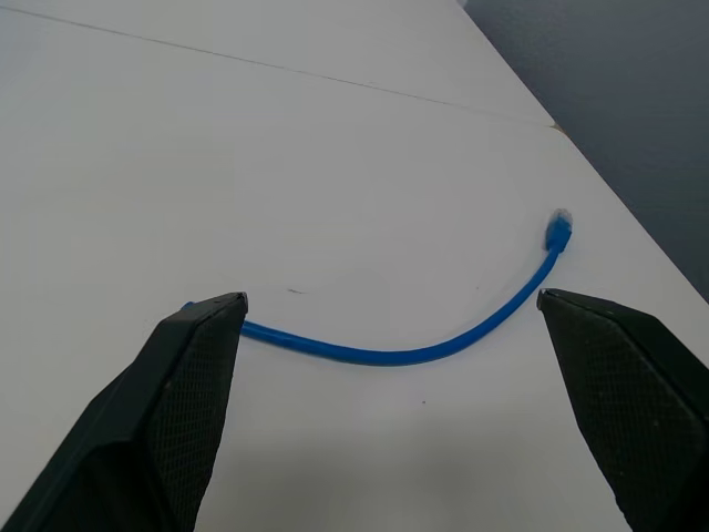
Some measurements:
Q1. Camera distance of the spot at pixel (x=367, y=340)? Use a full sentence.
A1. In this image, the depth of the spot at pixel (x=367, y=340) is roughly 7.0 in.

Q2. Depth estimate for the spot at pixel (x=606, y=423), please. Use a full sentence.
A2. From the look of it, the spot at pixel (x=606, y=423) is 3.0 in from the camera.

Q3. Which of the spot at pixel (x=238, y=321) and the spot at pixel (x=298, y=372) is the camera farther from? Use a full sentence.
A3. Ranking the spot at pixel (x=238, y=321) and the spot at pixel (x=298, y=372) by depth, the farther comes out as the spot at pixel (x=298, y=372).

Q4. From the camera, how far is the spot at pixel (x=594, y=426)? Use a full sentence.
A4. From the lens, the spot at pixel (x=594, y=426) is about 3.2 in away.

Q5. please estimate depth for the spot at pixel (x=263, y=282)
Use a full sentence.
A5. From the viewpoint of this photo, the spot at pixel (x=263, y=282) is 7.2 in away.

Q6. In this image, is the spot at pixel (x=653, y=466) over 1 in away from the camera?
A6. Yes.

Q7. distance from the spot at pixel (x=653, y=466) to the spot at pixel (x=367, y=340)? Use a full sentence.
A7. The 3D distance between the spot at pixel (x=653, y=466) and the spot at pixel (x=367, y=340) comes to 4.7 in.

